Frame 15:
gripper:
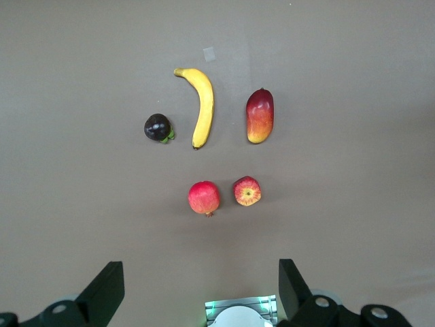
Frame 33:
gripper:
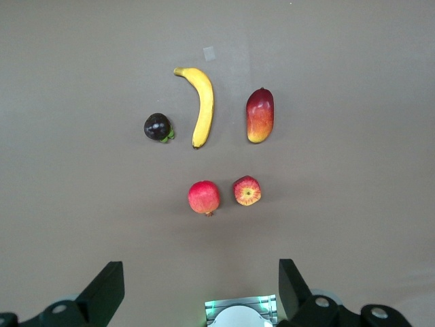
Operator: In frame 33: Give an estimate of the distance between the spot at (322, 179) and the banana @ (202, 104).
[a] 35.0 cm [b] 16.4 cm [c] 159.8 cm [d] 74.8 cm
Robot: a
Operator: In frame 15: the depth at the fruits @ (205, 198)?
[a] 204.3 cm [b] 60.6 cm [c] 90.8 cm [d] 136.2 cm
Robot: b
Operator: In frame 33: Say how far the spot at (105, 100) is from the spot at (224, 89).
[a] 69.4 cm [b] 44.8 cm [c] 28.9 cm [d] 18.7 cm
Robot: c
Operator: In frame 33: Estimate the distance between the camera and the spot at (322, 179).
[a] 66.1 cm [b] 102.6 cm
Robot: a
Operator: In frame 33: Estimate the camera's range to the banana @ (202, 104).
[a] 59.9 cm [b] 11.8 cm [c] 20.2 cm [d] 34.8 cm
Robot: a
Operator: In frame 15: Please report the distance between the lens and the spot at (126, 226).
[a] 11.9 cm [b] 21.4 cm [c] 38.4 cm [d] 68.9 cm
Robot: d
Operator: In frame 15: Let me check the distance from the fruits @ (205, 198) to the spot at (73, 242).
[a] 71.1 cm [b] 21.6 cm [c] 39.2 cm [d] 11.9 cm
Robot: c
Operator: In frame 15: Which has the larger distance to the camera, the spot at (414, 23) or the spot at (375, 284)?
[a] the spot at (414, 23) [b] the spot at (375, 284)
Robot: b
